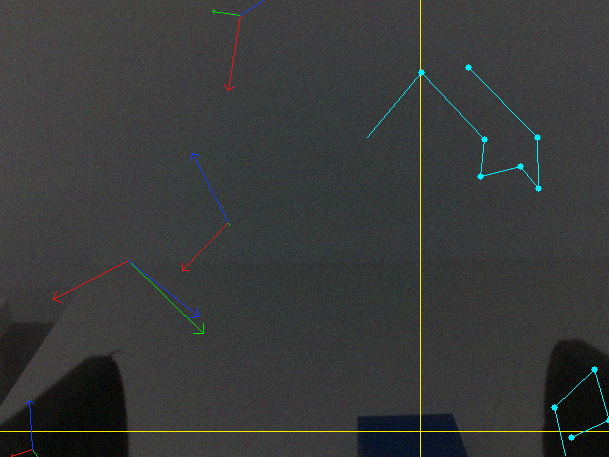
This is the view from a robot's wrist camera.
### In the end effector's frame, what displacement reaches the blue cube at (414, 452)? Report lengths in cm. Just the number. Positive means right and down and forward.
[4.6, 15.4, 17.6]

